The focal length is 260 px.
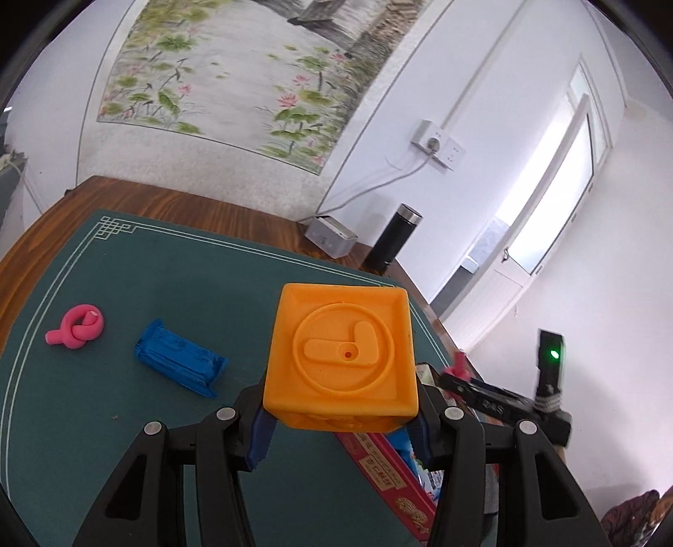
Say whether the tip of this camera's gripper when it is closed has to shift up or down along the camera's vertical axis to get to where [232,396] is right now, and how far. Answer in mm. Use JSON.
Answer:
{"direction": "down", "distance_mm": 75}

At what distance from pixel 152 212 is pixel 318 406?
0.54m

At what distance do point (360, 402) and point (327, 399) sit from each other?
1.1cm

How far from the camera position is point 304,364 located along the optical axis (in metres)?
0.09

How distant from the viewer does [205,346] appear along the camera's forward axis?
0.913 ft

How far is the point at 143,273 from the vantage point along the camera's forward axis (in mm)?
296

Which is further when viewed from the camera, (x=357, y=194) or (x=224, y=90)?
(x=357, y=194)

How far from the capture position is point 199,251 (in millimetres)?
396

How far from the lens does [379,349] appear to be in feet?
0.30

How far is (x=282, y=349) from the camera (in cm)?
9.1

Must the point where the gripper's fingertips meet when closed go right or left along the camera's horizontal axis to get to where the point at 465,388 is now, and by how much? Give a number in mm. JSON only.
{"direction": "right", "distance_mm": 133}

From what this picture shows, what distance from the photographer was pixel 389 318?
10.1 centimetres

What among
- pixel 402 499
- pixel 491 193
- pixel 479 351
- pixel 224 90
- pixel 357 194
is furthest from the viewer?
pixel 479 351

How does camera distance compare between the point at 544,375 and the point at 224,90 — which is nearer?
the point at 544,375

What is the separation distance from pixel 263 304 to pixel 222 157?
410 millimetres

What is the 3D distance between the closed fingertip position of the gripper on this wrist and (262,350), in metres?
0.22

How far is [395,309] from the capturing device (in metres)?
0.10

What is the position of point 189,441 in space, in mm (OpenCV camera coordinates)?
(-50, 49, 66)

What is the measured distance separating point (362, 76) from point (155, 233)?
583 mm

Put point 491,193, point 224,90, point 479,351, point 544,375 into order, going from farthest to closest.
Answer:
point 479,351 → point 491,193 → point 224,90 → point 544,375

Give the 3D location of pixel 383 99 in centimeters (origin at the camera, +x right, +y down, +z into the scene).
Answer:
(11.2, -50.7, 52.1)

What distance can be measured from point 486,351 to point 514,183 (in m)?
1.22

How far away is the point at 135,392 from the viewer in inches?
7.34

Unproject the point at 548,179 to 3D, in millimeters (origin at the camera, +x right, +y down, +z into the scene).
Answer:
(819, -457, 691)

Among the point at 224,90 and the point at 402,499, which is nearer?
the point at 402,499

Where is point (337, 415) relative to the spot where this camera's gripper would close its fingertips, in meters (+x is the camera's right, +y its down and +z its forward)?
(-0.001, 0.006, -0.050)

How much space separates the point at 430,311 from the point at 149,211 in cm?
72.7
